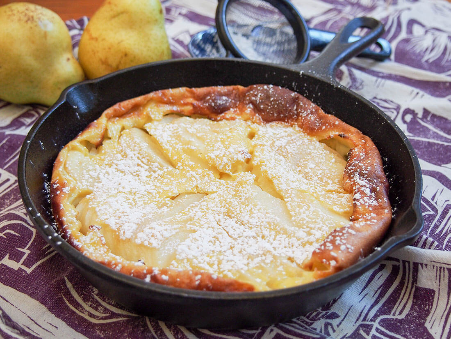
Taking the skillet rim at 201,294 as the reference, the blue handle at 328,36 is farther away by twenty-one centimetres.
In this image, the depth of point 399,165 is roughly thirty-six centimetres.
The skillet handle at 342,49 and point 348,103 are four centimetres apart.
The distance between the lens and point 121,129 is forty centimetres.
From the viewpoint of this photo, the skillet handle at 342,49 is forty-two centimetres away.
From the viewpoint of this photo, the baked custard is thirty-five centimetres away.
The distance from the camera to point 303,81 is forty-one centimetres.
